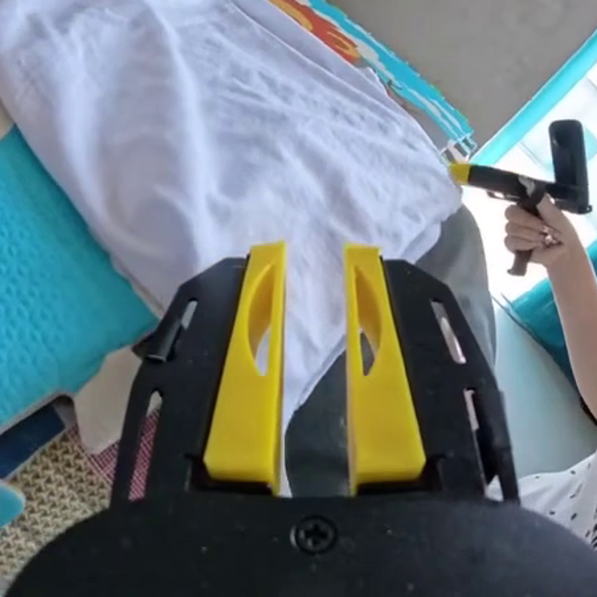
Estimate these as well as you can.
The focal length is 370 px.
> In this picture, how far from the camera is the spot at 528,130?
approx. 140.8 centimeters
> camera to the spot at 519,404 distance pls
approx. 160.0 centimeters
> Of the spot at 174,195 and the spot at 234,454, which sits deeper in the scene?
the spot at 174,195
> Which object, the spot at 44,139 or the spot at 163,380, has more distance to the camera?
the spot at 44,139
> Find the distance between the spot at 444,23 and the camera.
approx. 130.0 centimeters
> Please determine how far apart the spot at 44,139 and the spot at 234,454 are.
approx. 19.4 centimeters
